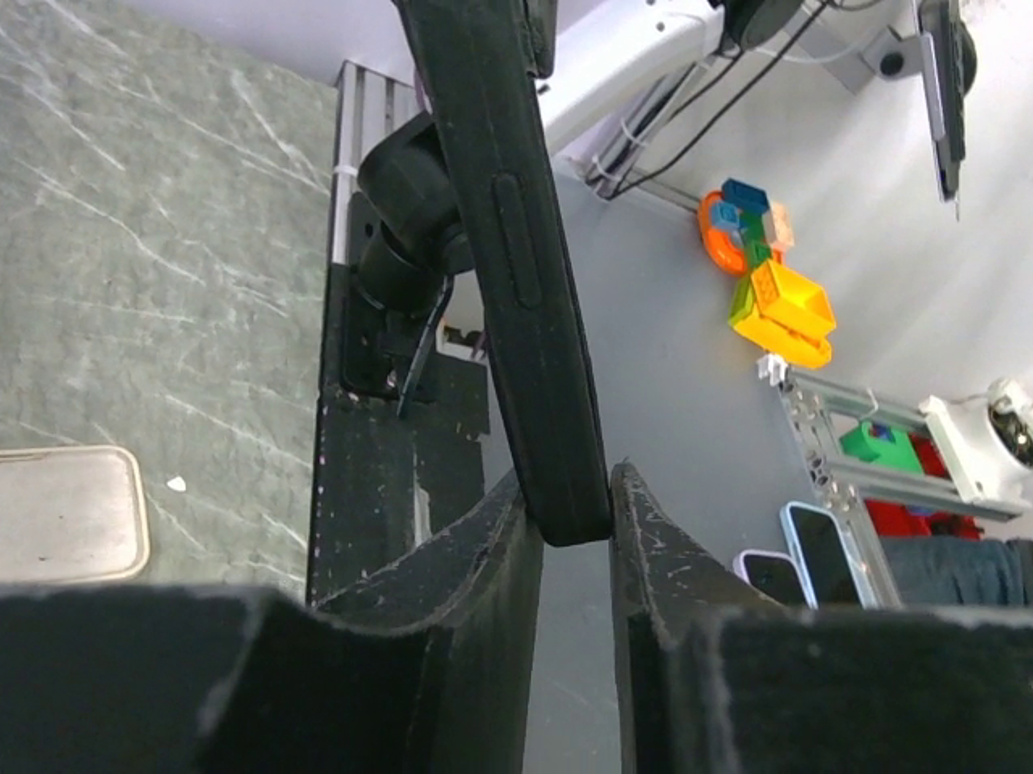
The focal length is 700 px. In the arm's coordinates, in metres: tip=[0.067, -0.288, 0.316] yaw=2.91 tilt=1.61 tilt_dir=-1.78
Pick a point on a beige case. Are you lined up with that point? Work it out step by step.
Beige case: at (36, 515)
Spot straight below the gripper: (276, 771)
Error right in the image ≈ -0.148 m
Error up in the image ≈ 0.093 m
Image right, in the arm's axes = (cos(yaw), sin(yaw)) = (cos(2.91), sin(2.91)) = (-0.973, 0.230)
Image up, in the arm's axes = (-sin(yaw), cos(yaw)) = (-0.230, -0.973)
Move = error right * image right + error up * image up = -0.148 * (-0.973, 0.230) + 0.093 * (-0.230, -0.973) = (0.123, -0.125) m
Goal = tip + move = (0.067, -0.288) + (0.123, -0.125) = (0.190, -0.413) m
Distance to move = sqrt(0.123^2 + (-0.125)^2) = 0.175 m
Lined up (within 0.02 m)? 0.175 >= 0.02, so no
